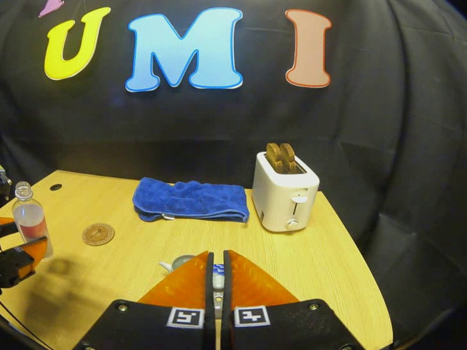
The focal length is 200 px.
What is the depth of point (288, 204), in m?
0.438
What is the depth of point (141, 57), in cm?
52.2
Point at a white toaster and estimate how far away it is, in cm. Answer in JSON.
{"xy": [284, 192], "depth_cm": 42.8}
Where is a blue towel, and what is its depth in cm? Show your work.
Location: (191, 199)
Opposite edges: (132, 199), (245, 200)
Size in pixels = sqrt((245 - 132)^2 + (200 - 199)^2) = 113 px
Actual size ≈ 33.1 cm
Distance = focal length * actual size / size in pixels = 200 * 33.1 / 113 = 58.6 cm
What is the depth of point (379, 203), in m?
0.509
